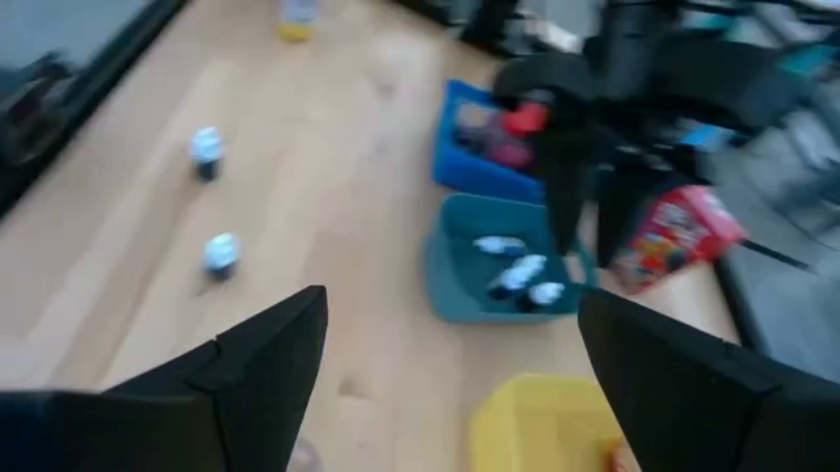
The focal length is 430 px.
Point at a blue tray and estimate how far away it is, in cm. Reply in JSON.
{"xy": [477, 215], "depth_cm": 39.3}
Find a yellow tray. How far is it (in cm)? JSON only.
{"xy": [544, 428], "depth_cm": 35.0}
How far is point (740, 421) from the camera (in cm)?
6.0
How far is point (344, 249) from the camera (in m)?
0.363
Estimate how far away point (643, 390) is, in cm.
8.1
